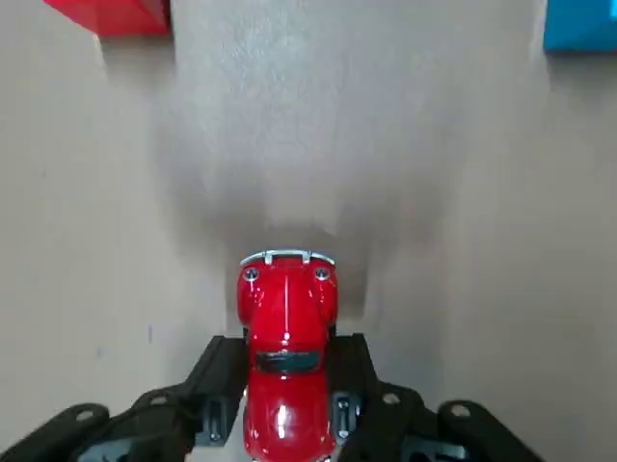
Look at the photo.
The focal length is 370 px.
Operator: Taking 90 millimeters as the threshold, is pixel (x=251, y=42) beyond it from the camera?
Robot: yes
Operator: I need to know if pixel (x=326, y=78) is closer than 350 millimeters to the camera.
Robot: yes
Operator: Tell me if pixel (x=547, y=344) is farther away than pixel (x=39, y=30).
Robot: yes
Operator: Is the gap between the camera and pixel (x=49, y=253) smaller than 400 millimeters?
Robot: yes
